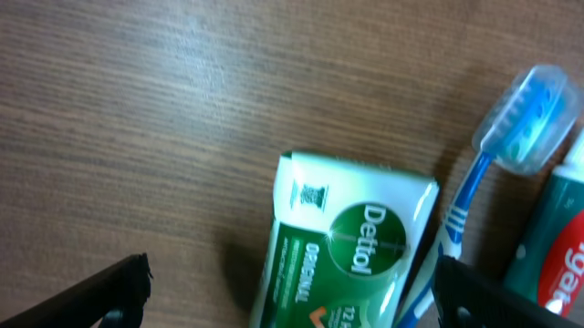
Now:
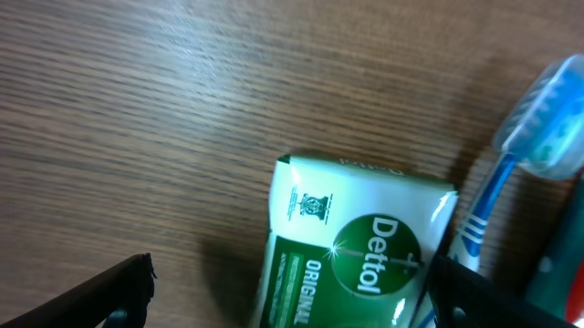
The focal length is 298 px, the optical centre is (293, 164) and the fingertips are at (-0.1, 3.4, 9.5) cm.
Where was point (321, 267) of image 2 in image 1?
[319, 250]
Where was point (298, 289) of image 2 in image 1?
[299, 270]
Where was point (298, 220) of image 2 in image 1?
[299, 208]
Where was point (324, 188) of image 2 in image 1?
[321, 180]
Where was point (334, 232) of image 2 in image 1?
[330, 219]
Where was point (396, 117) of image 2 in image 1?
[386, 120]
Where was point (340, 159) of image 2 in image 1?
[336, 156]
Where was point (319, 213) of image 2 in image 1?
[317, 202]
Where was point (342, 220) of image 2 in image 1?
[337, 208]
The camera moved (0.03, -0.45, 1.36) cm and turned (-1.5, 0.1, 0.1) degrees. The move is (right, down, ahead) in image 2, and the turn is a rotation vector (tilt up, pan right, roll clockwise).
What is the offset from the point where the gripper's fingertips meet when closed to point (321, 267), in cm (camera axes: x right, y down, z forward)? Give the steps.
Same point in image 1: (319, 250)
Lens distortion: small
With the camera's turn undone = (319, 250) rotated by (1.5, -0.1, -0.1) degrees = (318, 242)
Shift in y = 242 - 267 = -25 px
Pixels from centre = 242 - 164 = 78 px
Depth = (focal length * move down - pixels from centre * move ahead) / shift = (298 * (-0.45) - 78 * 1.36) / (-25) = (-134.1 - 106.08) / (-25) = -240.18 / (-25) = 9.6 cm
Right of the camera = (x - centre x) * depth / focal length = (321 - 293) * 9.6 / 298 = 0.9 cm
Down from the camera = (y - centre y) * depth / focal length = (267 - 164) * 9.6 / 298 = 3.3 cm
Offset = (right, down, depth) - fingertips = (0.9, 3.3, 9.6) - (-0.1, 3.4, 9.5) = (1.0, -0.1, 0.1) cm
Is that point where the fingertips would close? yes
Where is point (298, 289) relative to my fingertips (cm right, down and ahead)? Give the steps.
Same point in image 1: (299, 270)
Lens distortion: small
With the camera's turn undone = (299, 270) rotated by (1.5, -0.1, -0.1) degrees = (299, 261)
Shift in y = 261 - 289 = -28 px
Pixels from centre = 261 - 164 = 97 px
Depth = (focal length * move down - pixels from centre * move ahead) / shift = (298 * (-0.45) - 97 * 1.36) / (-28) = (-134.1 - 131.92) / (-28) = -266.02 / (-28) = 9.5 cm
Right of the camera = (x - centre x) * depth / focal length = (298 - 293) * 9.5 / 298 = 0.2 cm
Down from the camera = (y - centre y) * depth / focal length = (289 - 164) * 9.5 / 298 = 4.0 cm
Offset = (right, down, depth) - fingertips = (0.2, 4.0, 9.5) - (-0.1, 3.4, 9.5) = (0.3, 0.6, 0.0) cm
Is that point where the fingertips would close? yes
